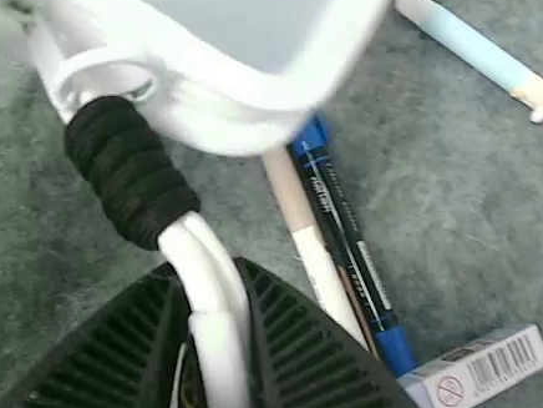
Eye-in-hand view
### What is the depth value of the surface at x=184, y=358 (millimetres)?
approximately 113 millimetres

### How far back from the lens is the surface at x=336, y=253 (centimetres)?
approximately 21.9 centimetres

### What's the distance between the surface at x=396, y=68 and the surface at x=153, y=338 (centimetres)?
approximately 17.4 centimetres

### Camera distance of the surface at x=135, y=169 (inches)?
approximately 4.5 inches

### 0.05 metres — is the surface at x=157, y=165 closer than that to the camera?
no

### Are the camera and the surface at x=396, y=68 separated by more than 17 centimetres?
yes

